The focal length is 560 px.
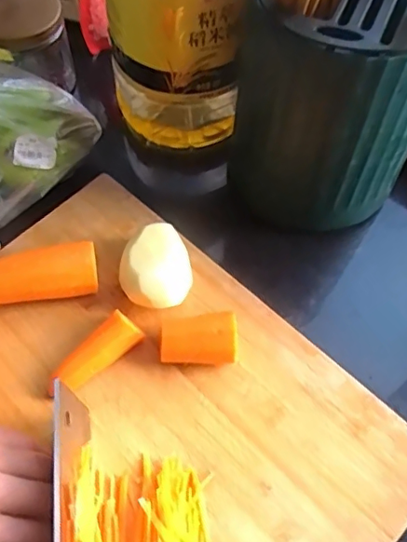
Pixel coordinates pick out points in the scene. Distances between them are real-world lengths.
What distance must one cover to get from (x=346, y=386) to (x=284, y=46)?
25.6cm

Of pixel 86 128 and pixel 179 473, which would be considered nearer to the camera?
pixel 179 473

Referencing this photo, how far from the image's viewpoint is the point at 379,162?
17.66 inches

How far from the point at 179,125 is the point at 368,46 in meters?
0.232

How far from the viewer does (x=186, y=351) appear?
424 millimetres

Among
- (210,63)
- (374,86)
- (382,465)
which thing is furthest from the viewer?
(210,63)

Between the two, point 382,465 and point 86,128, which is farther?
point 86,128

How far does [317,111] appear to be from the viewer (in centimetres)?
40.3

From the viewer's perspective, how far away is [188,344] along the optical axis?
424mm

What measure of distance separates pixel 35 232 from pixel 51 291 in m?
0.084

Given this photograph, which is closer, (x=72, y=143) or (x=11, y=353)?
(x=11, y=353)

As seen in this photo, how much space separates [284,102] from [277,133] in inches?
1.23

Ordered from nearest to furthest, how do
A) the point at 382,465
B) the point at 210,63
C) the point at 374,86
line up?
the point at 374,86 → the point at 382,465 → the point at 210,63

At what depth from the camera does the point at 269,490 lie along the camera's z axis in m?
0.410

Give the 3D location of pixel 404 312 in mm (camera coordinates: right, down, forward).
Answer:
(174, 35, 511)

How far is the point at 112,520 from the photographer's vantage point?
393 millimetres

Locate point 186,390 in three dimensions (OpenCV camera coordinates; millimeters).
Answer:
(-14, 91, 439)

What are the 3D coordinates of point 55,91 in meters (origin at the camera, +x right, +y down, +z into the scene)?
(-0.146, -0.177, 0.531)

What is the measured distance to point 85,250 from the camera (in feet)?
1.462

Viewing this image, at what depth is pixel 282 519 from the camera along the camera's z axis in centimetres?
40.2

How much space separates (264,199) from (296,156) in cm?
5.5

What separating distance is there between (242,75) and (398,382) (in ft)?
0.947

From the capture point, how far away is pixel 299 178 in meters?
0.461
